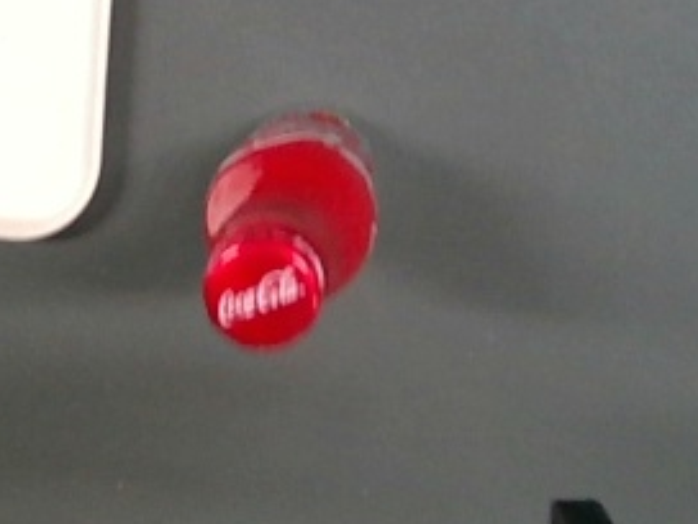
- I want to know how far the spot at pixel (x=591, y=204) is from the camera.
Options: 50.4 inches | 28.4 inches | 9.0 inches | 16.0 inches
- 16.0 inches
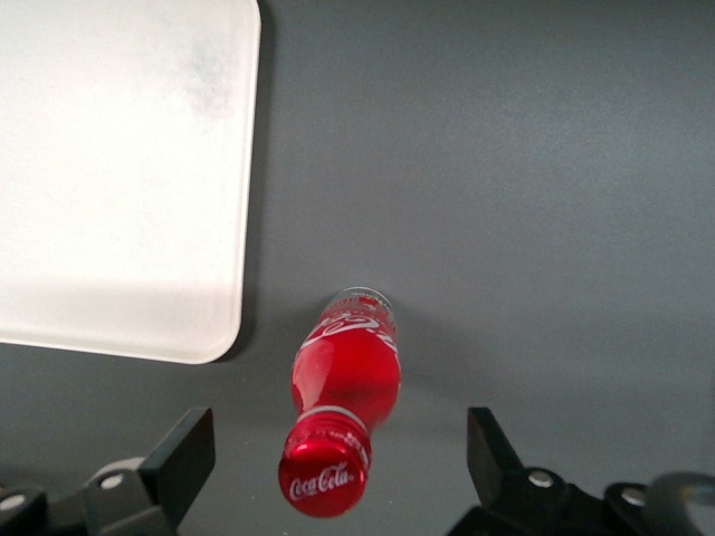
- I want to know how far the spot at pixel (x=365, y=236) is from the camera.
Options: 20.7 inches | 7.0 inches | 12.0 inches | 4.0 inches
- 12.0 inches
